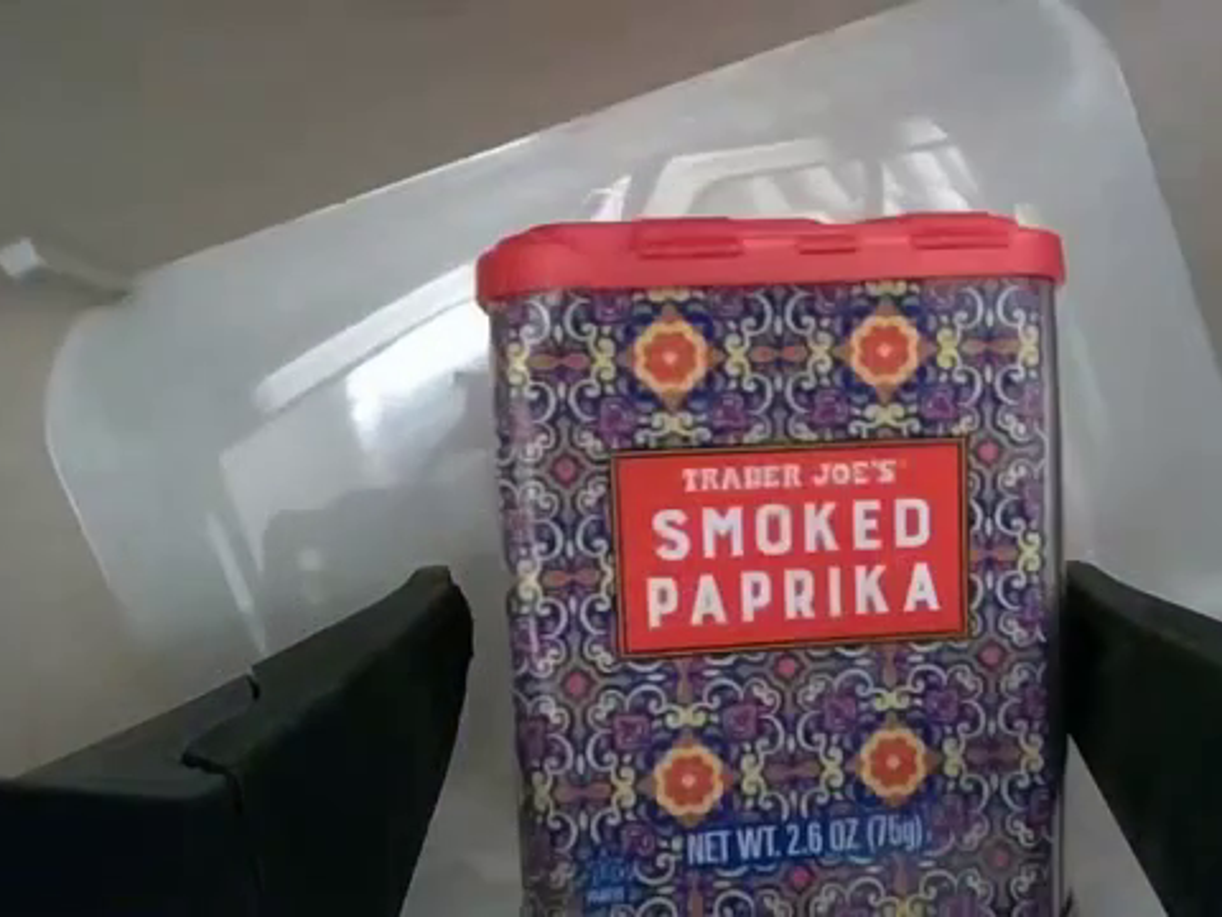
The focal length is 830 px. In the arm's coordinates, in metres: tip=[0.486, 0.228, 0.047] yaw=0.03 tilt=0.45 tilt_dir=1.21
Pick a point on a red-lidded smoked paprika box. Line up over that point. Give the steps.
Red-lidded smoked paprika box: pixel (787, 546)
Where the gripper would land: (755, 609)
Offset right in the image ~ -0.004 m
Offset up in the image ~ 0.009 m
Image right, in the arm's axes = (cos(yaw), sin(yaw)) = (cos(0.03), sin(0.03)) = (1.000, 0.030)
Image up, in the arm's axes = (-sin(yaw), cos(yaw)) = (-0.030, 1.000)
Move = offset right * image right + offset up * image up = -0.004 * (1.000, 0.030) + 0.009 * (-0.030, 1.000) = (-0.004, 0.009) m
Goal = tip + move = (0.486, 0.228) + (-0.004, 0.009) = (0.482, 0.237) m
Length of the move = sqrt((-0.004)**2 + 0.009**2) = 0.010 m
Lined up before moving (within 0.02 m)? 0.010 < 0.02, so yes
